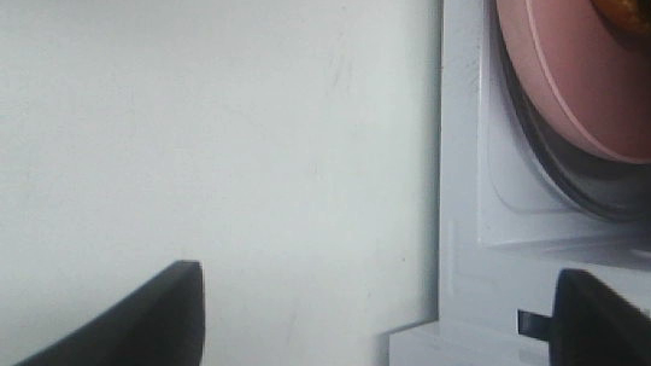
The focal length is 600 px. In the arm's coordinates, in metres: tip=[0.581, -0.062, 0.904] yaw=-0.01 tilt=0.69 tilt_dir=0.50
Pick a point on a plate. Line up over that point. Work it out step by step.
Plate: at (591, 64)
Spot straight below the gripper: (150, 210)
Offset right in the picture: about 0.225 m
Offset up in the picture: about 0.071 m
Picture right, in the arm's axes = (cos(yaw), sin(yaw)) = (cos(-0.01), sin(-0.01)) = (1.000, -0.010)
Picture up, in the arm's axes = (-sin(yaw), cos(yaw)) = (0.010, 1.000)
Move = offset right * picture right + offset up * picture up = 0.225 * (1.000, -0.010) + 0.071 * (0.010, 1.000) = (0.226, 0.069) m
Goal = tip + move = (0.581, -0.062) + (0.226, 0.069) = (0.807, 0.007) m
Distance to move = sqrt(0.226^2 + 0.069^2) = 0.236 m
Lined up to begin with (within 0.02 m)? 0.236 >= 0.02, so no
